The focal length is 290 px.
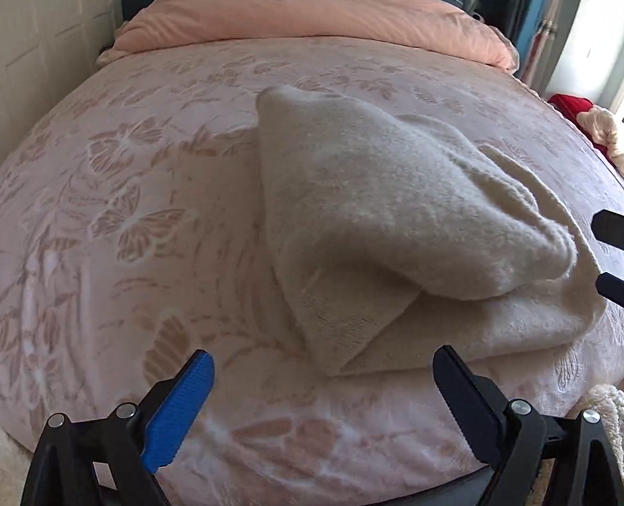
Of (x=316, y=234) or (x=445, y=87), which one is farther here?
(x=445, y=87)

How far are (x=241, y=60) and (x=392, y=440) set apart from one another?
0.700 meters

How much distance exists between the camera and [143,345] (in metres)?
0.158

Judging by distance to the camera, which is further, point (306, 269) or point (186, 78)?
point (186, 78)

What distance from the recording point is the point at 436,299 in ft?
0.555

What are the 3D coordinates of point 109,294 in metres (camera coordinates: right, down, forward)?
(-0.155, 0.029, 0.177)

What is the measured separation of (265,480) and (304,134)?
0.229m

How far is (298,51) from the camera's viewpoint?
0.587 m

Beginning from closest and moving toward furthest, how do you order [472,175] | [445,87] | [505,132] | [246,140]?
[472,175]
[246,140]
[505,132]
[445,87]

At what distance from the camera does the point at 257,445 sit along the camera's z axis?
0.136 meters

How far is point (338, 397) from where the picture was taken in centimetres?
15.4

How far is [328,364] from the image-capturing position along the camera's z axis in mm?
151

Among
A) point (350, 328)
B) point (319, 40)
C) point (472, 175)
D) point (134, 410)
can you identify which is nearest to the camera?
point (134, 410)

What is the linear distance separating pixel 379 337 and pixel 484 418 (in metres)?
0.094

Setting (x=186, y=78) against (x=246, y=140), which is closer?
(x=246, y=140)

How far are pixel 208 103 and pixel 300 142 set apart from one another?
0.281 metres

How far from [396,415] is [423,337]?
0.052m

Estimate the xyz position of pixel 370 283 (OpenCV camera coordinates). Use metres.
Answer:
(0.030, 0.016, 0.145)

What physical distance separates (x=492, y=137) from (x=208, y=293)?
501mm

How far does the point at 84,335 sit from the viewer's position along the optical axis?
154 mm

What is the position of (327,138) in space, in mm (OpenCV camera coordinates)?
(10, -78, 183)

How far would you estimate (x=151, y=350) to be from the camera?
0.157 meters

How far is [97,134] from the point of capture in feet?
1.058
